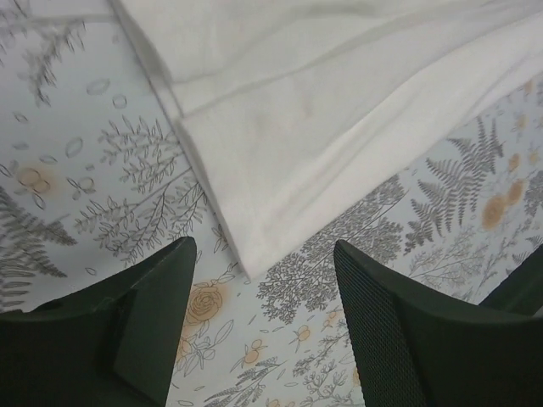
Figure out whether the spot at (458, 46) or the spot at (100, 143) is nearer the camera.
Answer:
spot at (100, 143)
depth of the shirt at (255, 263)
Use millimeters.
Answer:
231
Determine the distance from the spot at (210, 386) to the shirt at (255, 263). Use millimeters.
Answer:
99
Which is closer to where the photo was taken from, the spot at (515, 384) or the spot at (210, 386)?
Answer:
spot at (515, 384)
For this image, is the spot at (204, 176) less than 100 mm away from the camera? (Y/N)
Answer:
N
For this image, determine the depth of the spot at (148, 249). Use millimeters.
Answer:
194
